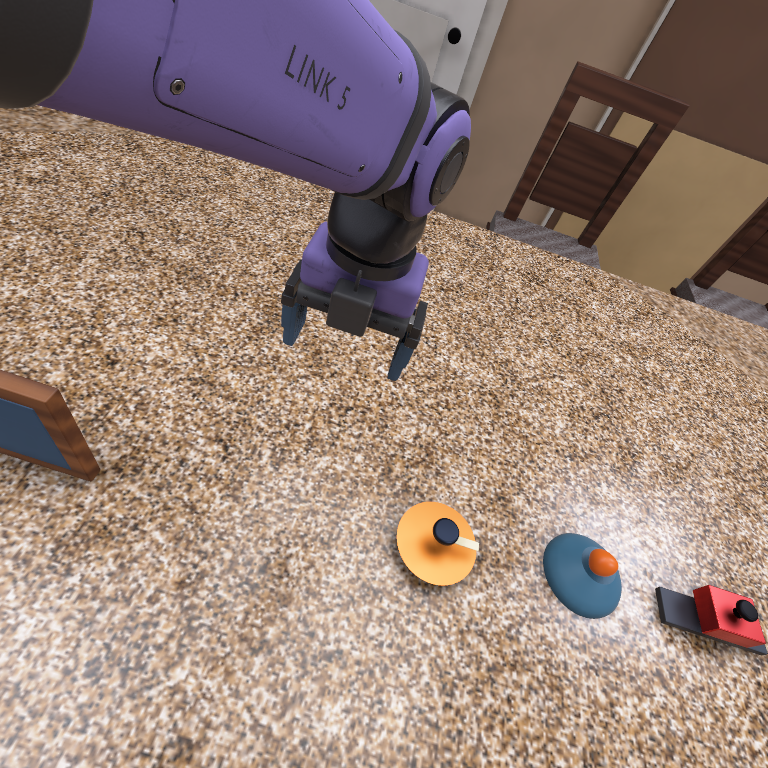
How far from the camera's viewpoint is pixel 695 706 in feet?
1.930

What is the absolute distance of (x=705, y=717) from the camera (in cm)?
58.3

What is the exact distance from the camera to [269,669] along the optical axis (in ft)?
1.652

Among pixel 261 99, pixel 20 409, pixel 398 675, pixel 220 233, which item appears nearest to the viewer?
pixel 261 99

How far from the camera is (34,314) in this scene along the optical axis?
71.9cm

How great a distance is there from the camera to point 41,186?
91.2 cm

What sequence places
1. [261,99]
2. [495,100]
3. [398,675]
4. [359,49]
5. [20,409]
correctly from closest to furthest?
1. [261,99]
2. [359,49]
3. [20,409]
4. [398,675]
5. [495,100]

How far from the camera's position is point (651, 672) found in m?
0.602

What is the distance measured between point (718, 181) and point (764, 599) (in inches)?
95.28

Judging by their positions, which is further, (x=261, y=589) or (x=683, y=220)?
(x=683, y=220)

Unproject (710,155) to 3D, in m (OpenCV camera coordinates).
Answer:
(1.647, -1.153, 2.254)

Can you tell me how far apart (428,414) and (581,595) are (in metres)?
0.351

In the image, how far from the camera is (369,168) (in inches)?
8.42

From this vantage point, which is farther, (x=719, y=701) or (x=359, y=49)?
(x=719, y=701)

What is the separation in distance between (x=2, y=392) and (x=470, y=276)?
0.905 m

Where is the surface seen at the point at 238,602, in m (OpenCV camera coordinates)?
(-0.175, 0.263, 0.537)

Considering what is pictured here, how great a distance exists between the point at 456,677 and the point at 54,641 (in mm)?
451

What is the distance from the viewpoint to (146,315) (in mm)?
771

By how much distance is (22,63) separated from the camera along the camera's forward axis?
3.24 inches

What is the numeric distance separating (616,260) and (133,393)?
9.414ft

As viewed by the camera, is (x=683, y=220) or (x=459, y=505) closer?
(x=459, y=505)

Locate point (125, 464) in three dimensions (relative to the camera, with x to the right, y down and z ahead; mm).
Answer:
(-351, 109, 606)

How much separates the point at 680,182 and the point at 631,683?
262.3 centimetres
